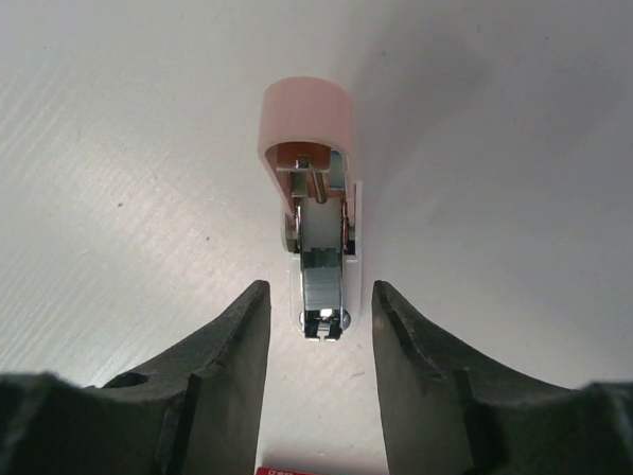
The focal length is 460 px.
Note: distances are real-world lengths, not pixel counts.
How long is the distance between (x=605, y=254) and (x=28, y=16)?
0.230 m

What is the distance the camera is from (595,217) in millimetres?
163

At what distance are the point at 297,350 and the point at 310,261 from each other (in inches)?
1.98

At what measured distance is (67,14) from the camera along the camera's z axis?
165 mm

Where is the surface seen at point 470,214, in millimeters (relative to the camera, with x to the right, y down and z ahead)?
(57, -8, 168)

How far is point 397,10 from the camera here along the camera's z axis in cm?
15.3

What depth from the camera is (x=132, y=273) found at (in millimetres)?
190

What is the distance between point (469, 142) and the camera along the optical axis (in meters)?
0.162

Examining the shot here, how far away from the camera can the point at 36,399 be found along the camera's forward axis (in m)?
0.033

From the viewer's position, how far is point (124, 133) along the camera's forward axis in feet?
0.573

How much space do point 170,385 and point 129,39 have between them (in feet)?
0.464

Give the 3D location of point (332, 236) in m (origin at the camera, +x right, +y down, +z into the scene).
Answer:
(0.006, 0.000, 0.157)

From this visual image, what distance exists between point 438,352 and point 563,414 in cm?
5.1

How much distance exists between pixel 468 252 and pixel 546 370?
6.0cm

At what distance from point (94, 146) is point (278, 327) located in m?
0.101

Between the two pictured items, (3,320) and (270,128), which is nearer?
(270,128)

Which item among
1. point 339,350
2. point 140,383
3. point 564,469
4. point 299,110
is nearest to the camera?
point 564,469

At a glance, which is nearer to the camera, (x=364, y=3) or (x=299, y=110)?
(x=299, y=110)

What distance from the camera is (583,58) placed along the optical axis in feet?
0.492

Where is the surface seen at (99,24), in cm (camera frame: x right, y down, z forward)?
(-7.8, -7.7, 16.5)

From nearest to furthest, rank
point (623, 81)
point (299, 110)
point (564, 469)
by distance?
point (564, 469) < point (299, 110) < point (623, 81)

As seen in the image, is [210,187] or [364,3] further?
[210,187]

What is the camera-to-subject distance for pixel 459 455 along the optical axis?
2.15 inches
